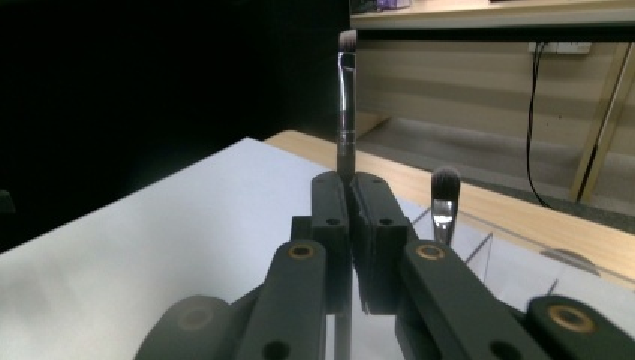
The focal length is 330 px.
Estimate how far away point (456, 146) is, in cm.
178.0
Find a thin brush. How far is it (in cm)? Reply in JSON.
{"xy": [447, 177], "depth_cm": 23.1}
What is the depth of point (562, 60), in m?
1.094
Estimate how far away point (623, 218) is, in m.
1.215
